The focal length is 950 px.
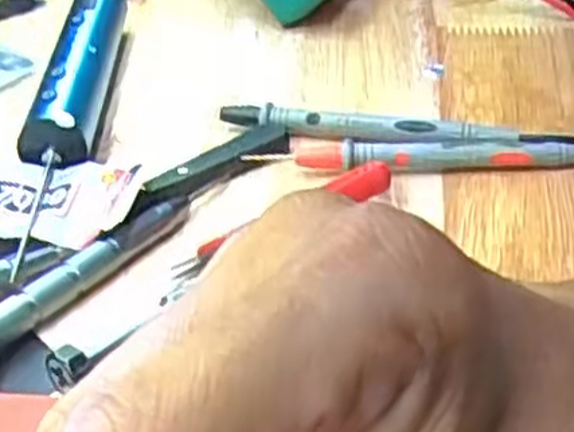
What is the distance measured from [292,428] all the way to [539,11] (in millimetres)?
429

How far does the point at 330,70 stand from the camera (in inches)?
19.73

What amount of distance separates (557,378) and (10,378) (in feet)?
0.675

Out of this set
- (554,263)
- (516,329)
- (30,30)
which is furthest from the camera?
(30,30)

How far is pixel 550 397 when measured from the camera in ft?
0.483

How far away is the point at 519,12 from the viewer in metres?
0.510

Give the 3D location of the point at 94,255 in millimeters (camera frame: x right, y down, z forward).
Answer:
(-68, 14, 333)

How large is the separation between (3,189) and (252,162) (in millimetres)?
100

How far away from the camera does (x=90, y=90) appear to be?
0.420m

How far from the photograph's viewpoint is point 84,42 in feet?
1.437

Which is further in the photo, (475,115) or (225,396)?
(475,115)

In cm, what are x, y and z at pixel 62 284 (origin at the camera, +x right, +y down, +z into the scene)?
(-7.7, 2.3, 32.1)

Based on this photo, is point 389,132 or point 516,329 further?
point 389,132

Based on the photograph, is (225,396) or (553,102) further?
(553,102)

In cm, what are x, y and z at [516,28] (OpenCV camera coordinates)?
(11.9, -9.7, 50.0)

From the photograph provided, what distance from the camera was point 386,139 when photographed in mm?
400

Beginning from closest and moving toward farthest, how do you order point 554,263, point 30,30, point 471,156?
point 554,263
point 471,156
point 30,30

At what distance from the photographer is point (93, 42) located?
44.5cm

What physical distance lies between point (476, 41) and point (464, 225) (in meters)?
0.163

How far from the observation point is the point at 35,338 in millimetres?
317

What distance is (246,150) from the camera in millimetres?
387

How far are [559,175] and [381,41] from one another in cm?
14.8
